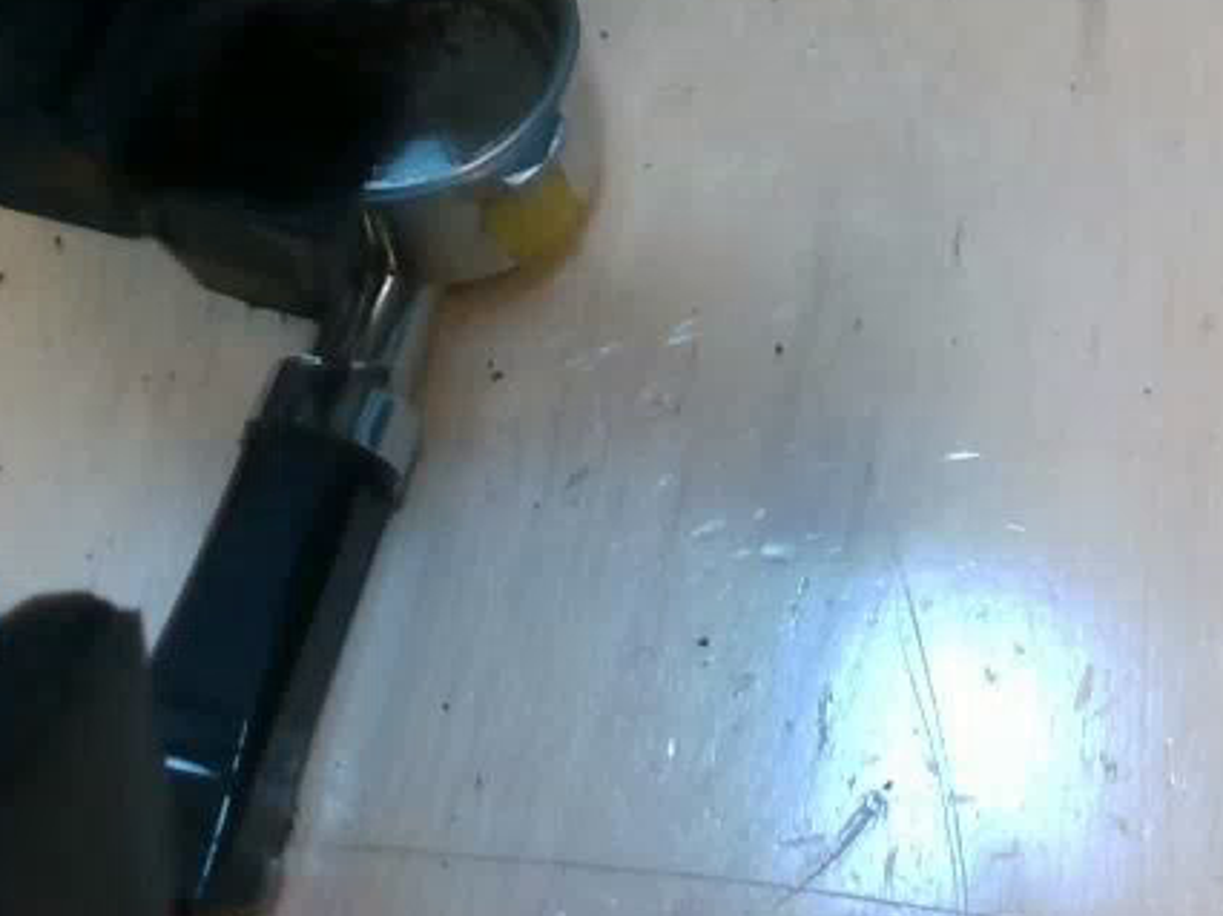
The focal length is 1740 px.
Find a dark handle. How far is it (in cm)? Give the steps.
Location: (245, 656)
Opposite edges: (175, 889), (320, 432)
Apparent span = √((320 − 175)² + (889 − 432)²) = 479 px
Real span ≈ 6.9 cm
Distance from the camera = focal length × real span ÷ apparent span = 1740 × 6.9 ÷ 479 = 25.1 cm
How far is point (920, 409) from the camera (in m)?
0.29
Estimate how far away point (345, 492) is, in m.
0.27
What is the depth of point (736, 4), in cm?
31.9
